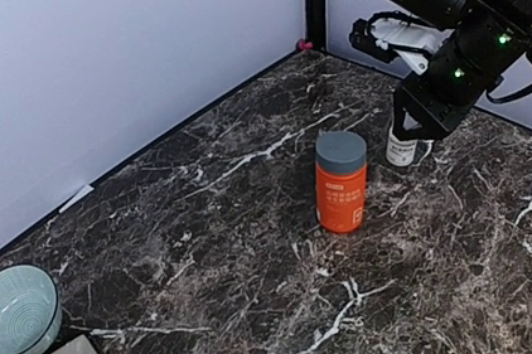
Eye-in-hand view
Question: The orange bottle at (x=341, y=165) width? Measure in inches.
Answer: 1.9 inches.

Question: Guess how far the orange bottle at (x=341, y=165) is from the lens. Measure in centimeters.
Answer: 41.7 centimeters.

